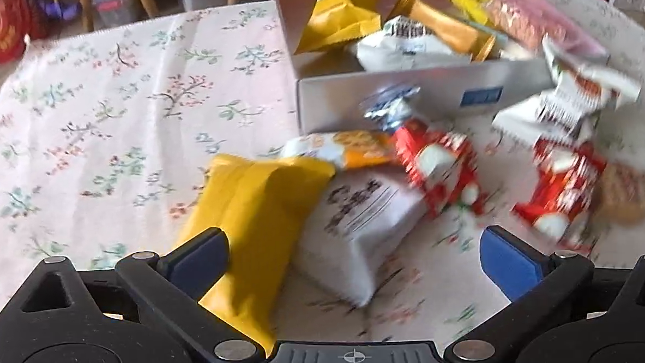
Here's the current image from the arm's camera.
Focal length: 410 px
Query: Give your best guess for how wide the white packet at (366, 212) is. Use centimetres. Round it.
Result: About 4 centimetres, judging by the image.
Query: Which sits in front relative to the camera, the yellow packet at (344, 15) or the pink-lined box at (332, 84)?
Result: The pink-lined box is closest.
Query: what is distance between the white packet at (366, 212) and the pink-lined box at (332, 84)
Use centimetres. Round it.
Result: approx 8 centimetres
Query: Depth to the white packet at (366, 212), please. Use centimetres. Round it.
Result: Estimated at 20 centimetres.
